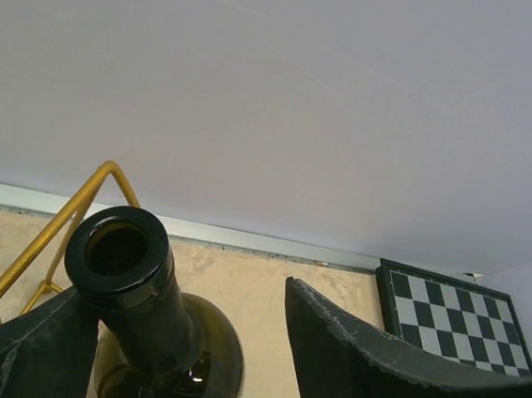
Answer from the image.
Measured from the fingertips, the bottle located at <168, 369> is 3.0 cm away.
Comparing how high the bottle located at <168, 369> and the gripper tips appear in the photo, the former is lower.
